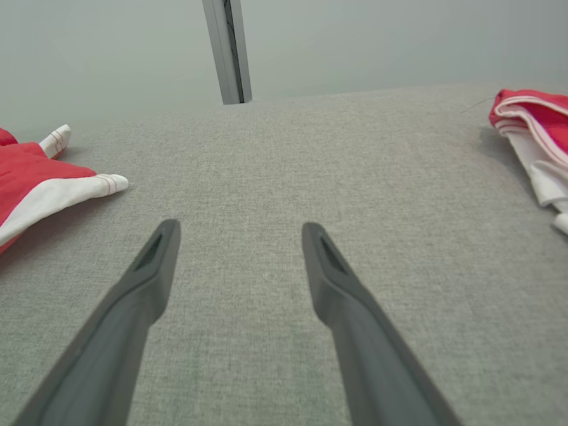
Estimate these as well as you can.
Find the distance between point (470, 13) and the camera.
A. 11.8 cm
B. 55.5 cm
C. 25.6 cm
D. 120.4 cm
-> B.
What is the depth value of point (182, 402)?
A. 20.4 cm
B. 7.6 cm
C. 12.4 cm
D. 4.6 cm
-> C.
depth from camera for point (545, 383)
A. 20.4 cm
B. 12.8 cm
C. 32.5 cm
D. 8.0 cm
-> B.
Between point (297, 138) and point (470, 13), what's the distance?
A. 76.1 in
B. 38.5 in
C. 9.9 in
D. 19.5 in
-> D.
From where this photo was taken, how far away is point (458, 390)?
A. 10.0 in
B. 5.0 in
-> B.
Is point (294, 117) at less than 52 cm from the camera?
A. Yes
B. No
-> A.
